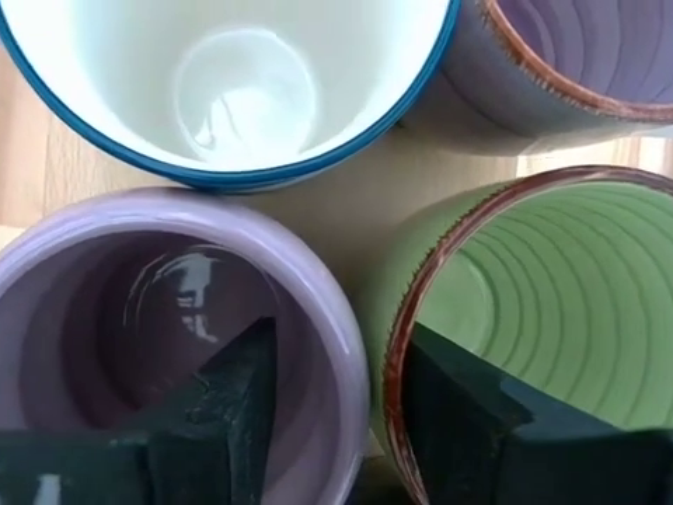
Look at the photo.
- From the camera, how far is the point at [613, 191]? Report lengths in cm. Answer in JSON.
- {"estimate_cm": 10.7}
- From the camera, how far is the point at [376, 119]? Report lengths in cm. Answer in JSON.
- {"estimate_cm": 8.9}
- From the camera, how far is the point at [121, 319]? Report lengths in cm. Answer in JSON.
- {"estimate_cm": 14.7}
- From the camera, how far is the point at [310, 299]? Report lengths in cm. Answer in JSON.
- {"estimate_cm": 8.9}
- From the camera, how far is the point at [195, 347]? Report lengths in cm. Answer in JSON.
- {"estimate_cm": 15.9}
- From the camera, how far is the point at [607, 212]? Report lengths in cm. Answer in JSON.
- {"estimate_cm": 12.0}
